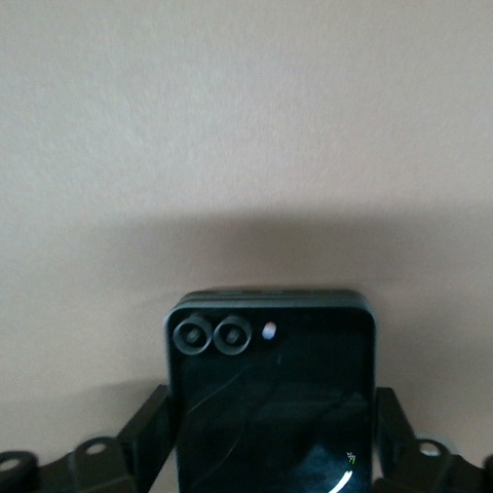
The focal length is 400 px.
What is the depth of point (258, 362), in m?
0.129
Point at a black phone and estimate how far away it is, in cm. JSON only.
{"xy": [271, 369], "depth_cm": 12.9}
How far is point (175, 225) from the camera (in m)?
0.153
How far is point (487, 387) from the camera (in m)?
0.174
